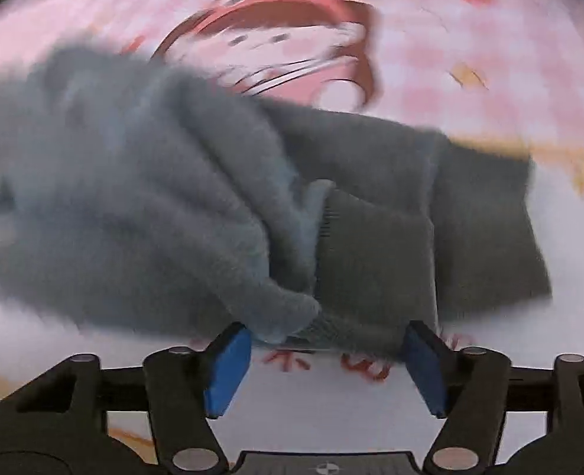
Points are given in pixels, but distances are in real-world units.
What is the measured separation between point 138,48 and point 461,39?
0.880 feet

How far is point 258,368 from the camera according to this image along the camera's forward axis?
0.591 feet

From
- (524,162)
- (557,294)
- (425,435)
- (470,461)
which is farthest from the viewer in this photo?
(524,162)

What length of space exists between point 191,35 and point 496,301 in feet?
1.032

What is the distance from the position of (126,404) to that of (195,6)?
0.389 meters

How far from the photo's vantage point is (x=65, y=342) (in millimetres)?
180

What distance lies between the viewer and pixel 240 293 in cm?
15.4

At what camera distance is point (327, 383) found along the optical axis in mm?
174

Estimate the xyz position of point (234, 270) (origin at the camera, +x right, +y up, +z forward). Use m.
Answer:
(-0.021, -0.012, 0.157)

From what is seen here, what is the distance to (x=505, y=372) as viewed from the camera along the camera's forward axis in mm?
80

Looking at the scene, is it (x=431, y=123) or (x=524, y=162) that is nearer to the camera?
(x=524, y=162)

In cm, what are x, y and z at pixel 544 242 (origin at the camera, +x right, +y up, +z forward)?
(12.2, -0.3, 19.1)

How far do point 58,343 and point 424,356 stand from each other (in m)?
0.161

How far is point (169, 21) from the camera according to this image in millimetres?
366

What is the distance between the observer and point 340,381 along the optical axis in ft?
0.568

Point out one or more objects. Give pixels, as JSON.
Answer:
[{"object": "darker ribbed cuff", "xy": [375, 263]}]

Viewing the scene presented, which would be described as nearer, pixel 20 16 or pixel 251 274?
pixel 251 274

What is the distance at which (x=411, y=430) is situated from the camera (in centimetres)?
15.8
